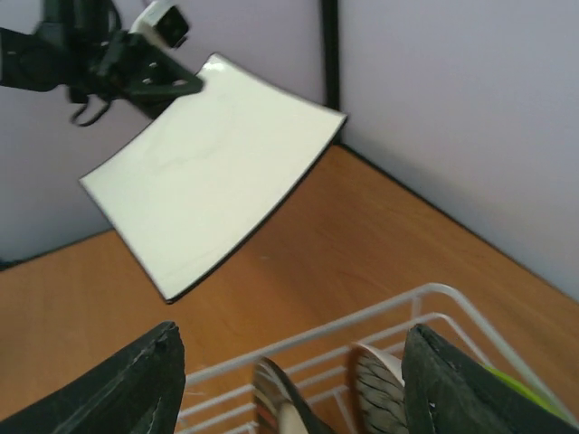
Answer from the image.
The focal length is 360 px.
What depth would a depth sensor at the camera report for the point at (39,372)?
The point at (39,372) sits about 43.2 cm away.

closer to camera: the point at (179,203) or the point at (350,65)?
I'd say the point at (179,203).

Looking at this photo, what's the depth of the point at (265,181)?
The camera is 30.3 cm from the point at (265,181).

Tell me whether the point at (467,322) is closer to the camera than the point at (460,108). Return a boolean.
true

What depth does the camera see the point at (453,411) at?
It's roughly 6.5 cm from the lens.

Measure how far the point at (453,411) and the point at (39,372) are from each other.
Roughly 52.4 cm.

